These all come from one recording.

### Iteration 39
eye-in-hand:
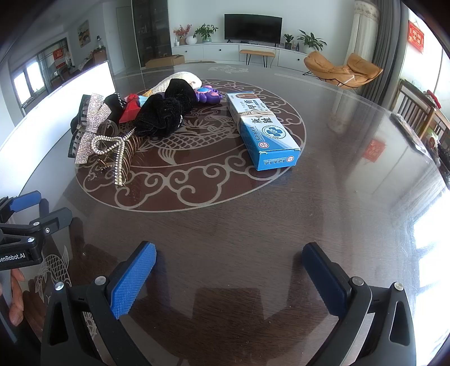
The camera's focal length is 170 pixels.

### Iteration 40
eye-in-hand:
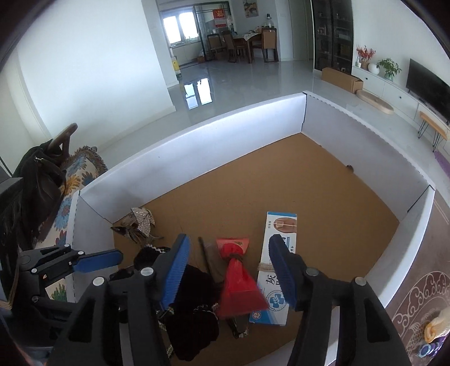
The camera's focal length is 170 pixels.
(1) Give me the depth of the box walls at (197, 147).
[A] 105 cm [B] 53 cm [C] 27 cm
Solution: C
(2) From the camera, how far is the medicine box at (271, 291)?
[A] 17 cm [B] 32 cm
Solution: A
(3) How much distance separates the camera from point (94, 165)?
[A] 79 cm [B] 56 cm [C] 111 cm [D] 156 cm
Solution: A
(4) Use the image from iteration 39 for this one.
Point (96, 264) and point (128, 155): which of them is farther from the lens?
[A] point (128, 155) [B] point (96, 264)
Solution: A
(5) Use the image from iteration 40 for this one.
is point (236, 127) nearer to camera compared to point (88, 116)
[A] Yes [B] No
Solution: A
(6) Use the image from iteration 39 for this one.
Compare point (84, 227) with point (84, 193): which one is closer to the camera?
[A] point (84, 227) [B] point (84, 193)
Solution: A
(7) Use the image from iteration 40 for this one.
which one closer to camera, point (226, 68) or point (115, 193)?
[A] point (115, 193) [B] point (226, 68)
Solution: A
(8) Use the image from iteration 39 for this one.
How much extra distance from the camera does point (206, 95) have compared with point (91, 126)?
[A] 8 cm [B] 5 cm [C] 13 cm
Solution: A
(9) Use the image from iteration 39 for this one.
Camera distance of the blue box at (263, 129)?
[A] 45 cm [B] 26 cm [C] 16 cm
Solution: C
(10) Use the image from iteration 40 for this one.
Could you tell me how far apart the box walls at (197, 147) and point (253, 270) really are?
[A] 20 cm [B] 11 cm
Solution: A
